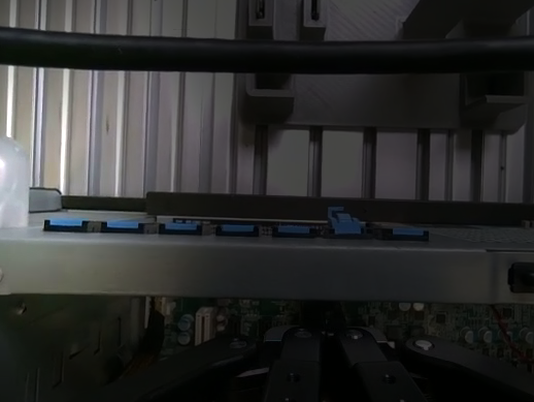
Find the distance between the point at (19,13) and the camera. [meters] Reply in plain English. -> From the viewpoint of this photo, the point at (19,13) is 0.31 metres away.
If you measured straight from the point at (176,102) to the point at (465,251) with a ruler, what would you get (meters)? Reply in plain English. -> The actual distance between the point at (176,102) and the point at (465,251) is close to 0.24 metres.
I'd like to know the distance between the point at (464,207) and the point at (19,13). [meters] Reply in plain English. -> From the point at (464,207) to the point at (19,13) it is 0.36 metres.
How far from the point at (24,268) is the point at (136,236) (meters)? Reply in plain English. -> The point at (24,268) lies at a distance from the point at (136,236) of about 0.03 metres.
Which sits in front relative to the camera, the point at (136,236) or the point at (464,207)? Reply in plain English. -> For the point at (136,236) versus the point at (464,207), closer to the camera is the point at (136,236).
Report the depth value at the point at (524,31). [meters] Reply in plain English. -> The camera is separated from the point at (524,31) by 0.30 metres.
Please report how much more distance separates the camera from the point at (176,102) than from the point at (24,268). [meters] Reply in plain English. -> From the viewpoint, the point at (176,102) is farther than the point at (24,268) by approximately 0.18 metres.
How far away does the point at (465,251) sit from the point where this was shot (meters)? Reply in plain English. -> Seen from the camera, the point at (465,251) lies at a depth of 0.12 metres.
